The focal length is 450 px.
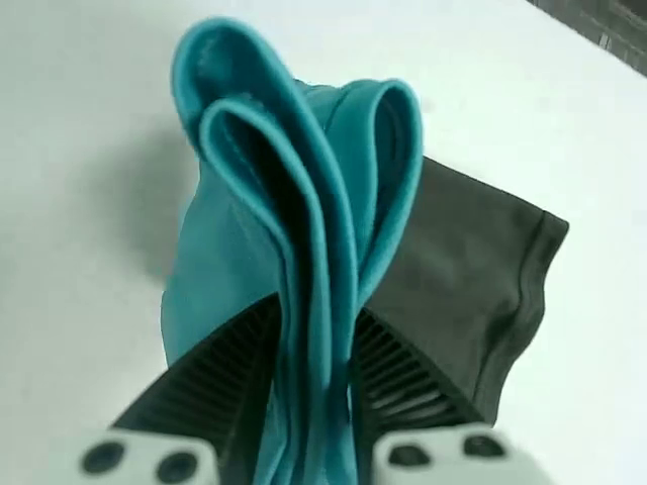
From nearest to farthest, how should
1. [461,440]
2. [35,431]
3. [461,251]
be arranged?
[461,440] < [35,431] < [461,251]

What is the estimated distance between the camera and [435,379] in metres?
0.096

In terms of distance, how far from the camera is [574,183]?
356 millimetres

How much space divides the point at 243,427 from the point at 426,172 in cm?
26.0

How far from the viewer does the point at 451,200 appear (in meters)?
0.325

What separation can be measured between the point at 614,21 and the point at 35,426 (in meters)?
1.456

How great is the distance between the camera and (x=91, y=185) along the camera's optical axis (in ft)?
0.862

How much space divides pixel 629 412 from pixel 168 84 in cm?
41.9

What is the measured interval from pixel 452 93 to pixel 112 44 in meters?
0.224

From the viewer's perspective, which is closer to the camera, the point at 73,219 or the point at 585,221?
the point at 73,219

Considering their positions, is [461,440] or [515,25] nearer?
[461,440]

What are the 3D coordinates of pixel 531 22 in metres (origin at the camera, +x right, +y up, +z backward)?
(0.152, 0.170, -0.352)

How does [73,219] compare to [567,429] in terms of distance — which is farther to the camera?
[567,429]

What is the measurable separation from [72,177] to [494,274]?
282mm

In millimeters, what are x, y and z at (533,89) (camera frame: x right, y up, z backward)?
(153, 117, -350)

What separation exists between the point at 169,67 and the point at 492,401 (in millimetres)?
313

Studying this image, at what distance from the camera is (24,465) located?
248 millimetres

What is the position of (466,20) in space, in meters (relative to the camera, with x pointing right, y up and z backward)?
(0.098, 0.163, -0.336)

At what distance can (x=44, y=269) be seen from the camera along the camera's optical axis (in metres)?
0.254

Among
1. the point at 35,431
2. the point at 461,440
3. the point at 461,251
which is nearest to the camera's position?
the point at 461,440

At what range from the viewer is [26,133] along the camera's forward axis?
255 millimetres

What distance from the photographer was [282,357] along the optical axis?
11.7cm

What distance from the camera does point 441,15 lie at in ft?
1.084
